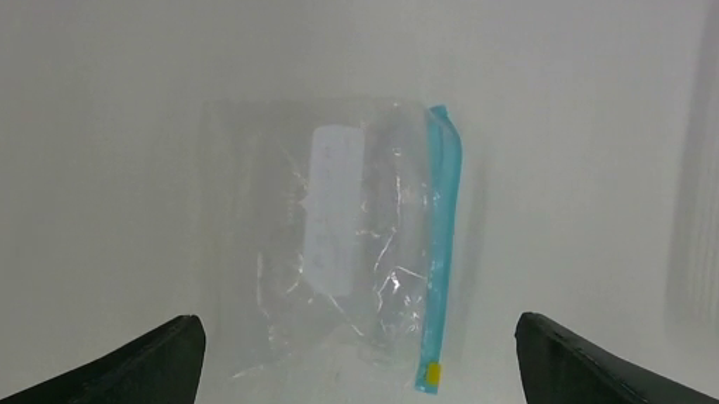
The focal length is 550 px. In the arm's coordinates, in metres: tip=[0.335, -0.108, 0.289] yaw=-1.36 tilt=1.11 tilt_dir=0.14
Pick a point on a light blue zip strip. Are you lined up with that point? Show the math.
Light blue zip strip: pixel (446, 151)
Going straight down, the gripper lands at: (315, 367)
Error right in the image ≈ 0.106 m
Error up in the image ≈ 0.175 m
Image right, in the arm's axes = (cos(yaw), sin(yaw)) = (cos(-1.36), sin(-1.36)) = (0.209, -0.978)
Image up, in the arm's axes = (-sin(yaw), cos(yaw)) = (0.978, 0.209)
Move = error right * image right + error up * image up = 0.106 * (0.209, -0.978) + 0.175 * (0.978, 0.209) = (0.193, -0.067) m
New position = tip + move = (0.335, -0.108) + (0.193, -0.067) = (0.528, -0.175) m
Length of the move = sqrt(0.193^2 + (-0.067)^2) = 0.204 m
Lined up (within 0.02 m)? 0.204 >= 0.02, so no
